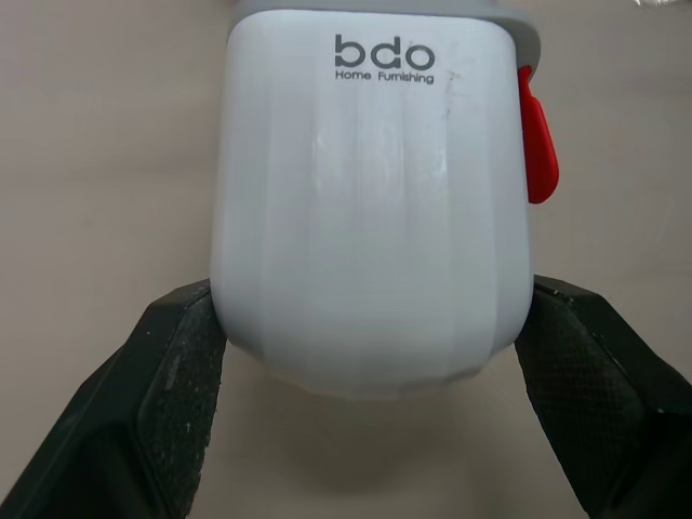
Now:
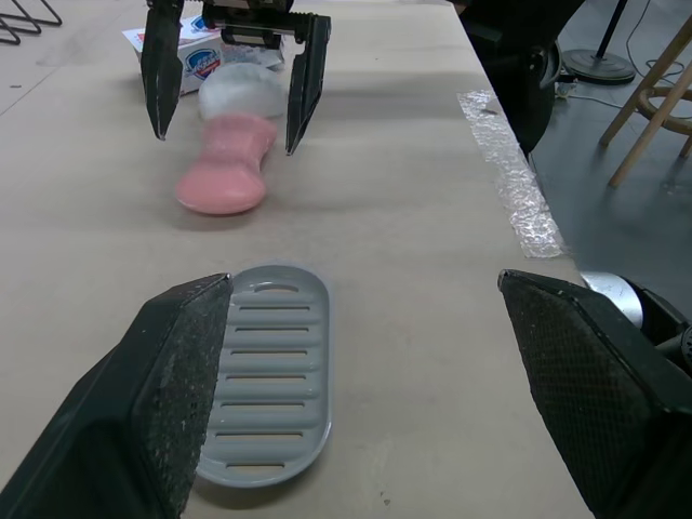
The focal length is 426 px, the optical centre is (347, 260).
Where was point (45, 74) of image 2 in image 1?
out of view
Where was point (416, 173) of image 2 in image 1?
out of view
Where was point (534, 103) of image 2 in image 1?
out of view
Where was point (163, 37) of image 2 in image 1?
out of view
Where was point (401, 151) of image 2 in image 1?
out of view
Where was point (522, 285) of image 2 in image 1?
on the gripper
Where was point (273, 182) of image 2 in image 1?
out of view
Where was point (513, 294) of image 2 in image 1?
on the gripper
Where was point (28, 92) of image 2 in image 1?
out of view
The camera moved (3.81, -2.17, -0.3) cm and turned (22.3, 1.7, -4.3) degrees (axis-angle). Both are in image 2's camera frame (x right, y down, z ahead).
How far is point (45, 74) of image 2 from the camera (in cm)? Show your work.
In image 1: out of view, so can't triangulate
Depth by eye ≈ 36.8 cm
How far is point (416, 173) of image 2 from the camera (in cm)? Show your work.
In image 1: out of view, so can't triangulate
Depth by eye ≈ 27.4 cm
